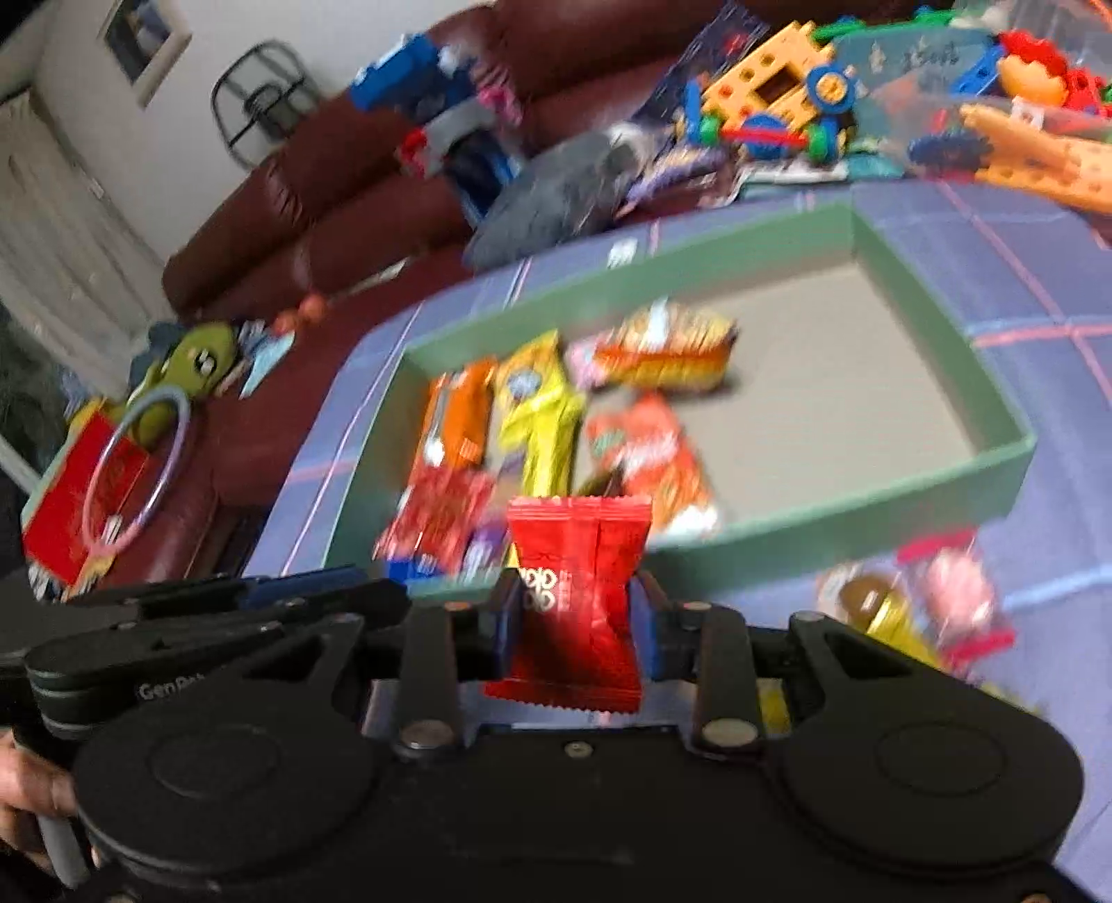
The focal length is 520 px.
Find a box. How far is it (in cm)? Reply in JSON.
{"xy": [862, 431], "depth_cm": 25.2}
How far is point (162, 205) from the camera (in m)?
1.364
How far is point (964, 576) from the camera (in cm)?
17.0
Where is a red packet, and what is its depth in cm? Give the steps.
Pixel: (581, 550)
Endpoints: (562, 707), (575, 497)
Size in the image = √((575 − 562)² + (707 − 497)²) = 210 px
True size ≈ 5.9 cm
Distance = focal length × true size / size in the image = 520 × 5.9 / 210 = 14.6 cm
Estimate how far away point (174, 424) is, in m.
1.115
